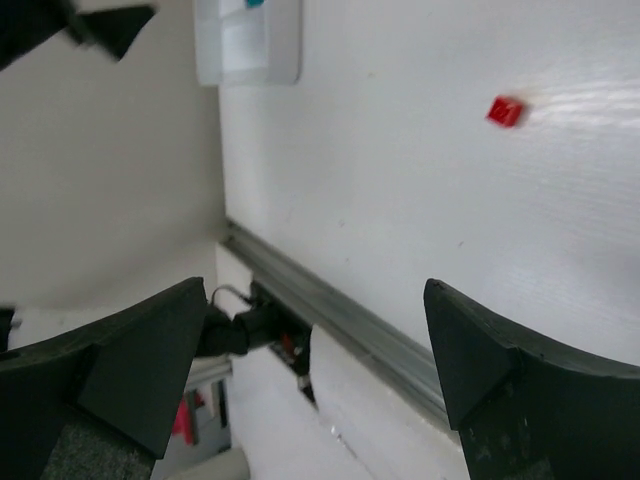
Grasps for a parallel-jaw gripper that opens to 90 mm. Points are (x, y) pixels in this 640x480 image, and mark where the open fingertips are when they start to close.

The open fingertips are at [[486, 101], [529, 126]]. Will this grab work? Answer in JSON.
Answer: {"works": true}

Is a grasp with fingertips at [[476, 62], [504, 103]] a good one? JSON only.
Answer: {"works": false, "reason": "finger_hits_object"}

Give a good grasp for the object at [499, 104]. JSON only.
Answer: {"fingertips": [[486, 99], [530, 125]]}

